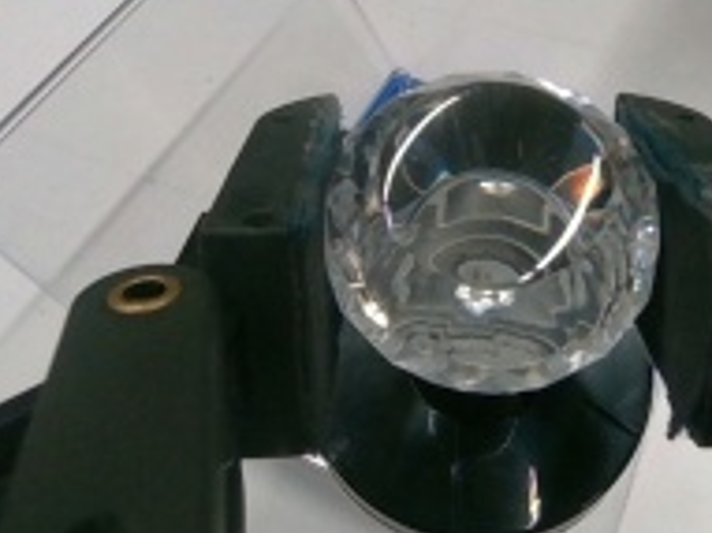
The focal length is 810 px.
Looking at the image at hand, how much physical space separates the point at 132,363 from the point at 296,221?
0.068 feet

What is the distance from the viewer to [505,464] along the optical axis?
10.6 centimetres

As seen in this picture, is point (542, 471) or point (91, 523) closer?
point (91, 523)

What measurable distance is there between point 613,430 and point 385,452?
31 mm

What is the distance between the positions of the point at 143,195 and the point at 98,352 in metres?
0.170

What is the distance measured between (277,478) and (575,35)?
7.92 inches

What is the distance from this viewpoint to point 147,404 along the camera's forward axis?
6.6 cm

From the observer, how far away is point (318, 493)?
23.3 centimetres

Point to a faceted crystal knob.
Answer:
[490,225]

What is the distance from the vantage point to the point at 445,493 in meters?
0.106

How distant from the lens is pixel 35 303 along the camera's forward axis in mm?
290

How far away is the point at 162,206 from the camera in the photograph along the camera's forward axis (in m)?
0.241

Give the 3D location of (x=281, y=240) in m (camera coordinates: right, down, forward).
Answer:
(-0.007, -0.003, 0.079)

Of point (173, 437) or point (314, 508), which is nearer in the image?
point (173, 437)

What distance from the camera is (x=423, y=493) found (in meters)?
0.106

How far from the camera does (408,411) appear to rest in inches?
4.32

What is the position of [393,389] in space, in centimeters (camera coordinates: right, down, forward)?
(0.5, 1.7, 11.1)

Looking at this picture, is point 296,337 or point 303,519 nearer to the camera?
point 296,337
